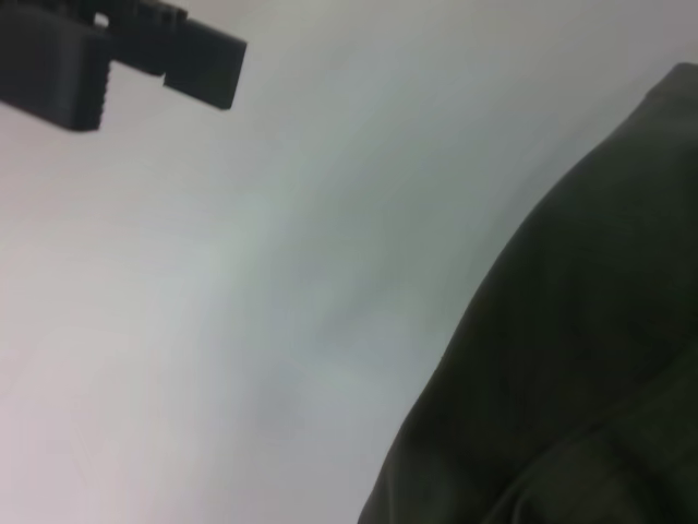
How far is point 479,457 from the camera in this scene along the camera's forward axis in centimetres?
22.8

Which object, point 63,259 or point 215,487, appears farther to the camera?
point 63,259

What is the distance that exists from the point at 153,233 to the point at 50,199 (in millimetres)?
106

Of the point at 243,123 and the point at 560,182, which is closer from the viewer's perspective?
the point at 560,182

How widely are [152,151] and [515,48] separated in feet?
0.757

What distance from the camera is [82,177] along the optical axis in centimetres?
44.4

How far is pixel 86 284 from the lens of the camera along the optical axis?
40.4 cm

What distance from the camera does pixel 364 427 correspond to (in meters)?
0.289

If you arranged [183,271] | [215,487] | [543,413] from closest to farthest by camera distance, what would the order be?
[543,413] < [215,487] < [183,271]

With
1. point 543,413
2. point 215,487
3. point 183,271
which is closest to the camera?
point 543,413

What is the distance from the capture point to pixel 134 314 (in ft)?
1.237

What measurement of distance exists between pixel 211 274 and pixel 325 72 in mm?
131

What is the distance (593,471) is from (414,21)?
253 millimetres

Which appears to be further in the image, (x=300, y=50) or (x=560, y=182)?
(x=300, y=50)

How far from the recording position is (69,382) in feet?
1.249

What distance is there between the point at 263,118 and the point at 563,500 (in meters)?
0.269

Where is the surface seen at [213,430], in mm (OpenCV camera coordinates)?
(-69, 81, 324)

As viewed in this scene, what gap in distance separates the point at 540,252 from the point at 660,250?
0.041m

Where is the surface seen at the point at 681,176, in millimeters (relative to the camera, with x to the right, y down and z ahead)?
(118, -32, 242)

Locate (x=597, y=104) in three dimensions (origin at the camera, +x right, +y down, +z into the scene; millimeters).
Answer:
(107, -71, 295)

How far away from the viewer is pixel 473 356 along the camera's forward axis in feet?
0.815

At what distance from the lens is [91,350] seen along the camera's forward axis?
38.2cm

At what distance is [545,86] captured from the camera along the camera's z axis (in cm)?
31.0
